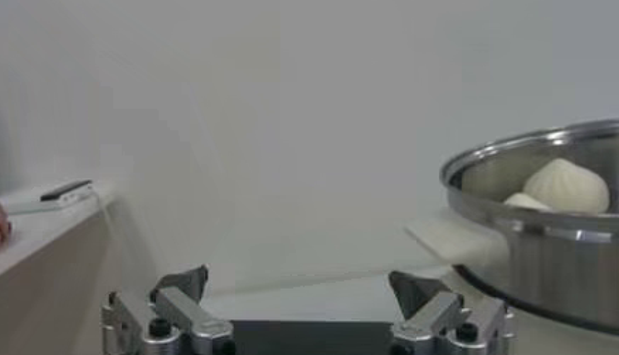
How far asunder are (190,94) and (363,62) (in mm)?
261

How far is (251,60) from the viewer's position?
0.679 metres

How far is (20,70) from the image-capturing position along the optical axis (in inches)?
27.47

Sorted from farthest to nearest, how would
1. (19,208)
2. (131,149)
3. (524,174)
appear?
(131,149), (19,208), (524,174)

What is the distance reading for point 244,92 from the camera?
69.0cm

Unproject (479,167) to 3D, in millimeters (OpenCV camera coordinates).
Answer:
(165, -10, 464)

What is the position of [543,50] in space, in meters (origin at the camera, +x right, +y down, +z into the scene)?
(0.324, -0.177, 0.659)

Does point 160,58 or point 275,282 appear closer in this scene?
point 160,58

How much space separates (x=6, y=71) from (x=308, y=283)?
584 mm

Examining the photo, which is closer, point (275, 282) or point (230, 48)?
point (230, 48)

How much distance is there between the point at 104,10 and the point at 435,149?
0.536 meters

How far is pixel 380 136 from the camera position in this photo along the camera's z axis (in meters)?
0.695

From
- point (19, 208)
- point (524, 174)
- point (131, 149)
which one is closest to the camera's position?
point (524, 174)

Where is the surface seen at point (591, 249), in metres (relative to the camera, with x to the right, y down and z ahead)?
(0.170, 0.043, 0.291)

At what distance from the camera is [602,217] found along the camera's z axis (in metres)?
0.284

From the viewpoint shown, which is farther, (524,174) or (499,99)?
(499,99)

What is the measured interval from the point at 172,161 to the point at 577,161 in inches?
21.20

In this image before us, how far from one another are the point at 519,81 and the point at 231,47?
16.32 inches

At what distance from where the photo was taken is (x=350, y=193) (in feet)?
2.347

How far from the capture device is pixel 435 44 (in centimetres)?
66.3

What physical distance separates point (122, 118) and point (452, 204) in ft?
1.736

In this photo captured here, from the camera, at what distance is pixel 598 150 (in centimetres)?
46.9

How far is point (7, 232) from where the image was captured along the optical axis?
50.8cm
